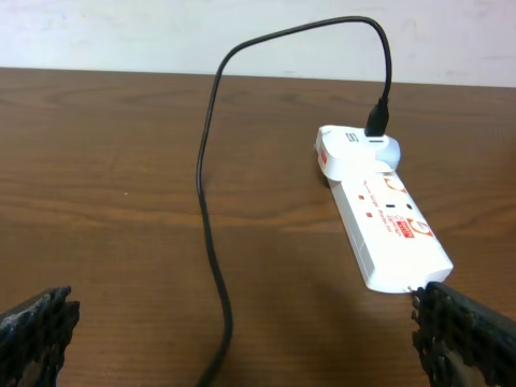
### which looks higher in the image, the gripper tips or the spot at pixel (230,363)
the gripper tips

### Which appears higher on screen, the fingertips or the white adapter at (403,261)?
the white adapter at (403,261)

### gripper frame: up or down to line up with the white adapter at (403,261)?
down

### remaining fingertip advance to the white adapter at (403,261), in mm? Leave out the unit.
137

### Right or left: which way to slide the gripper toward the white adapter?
right

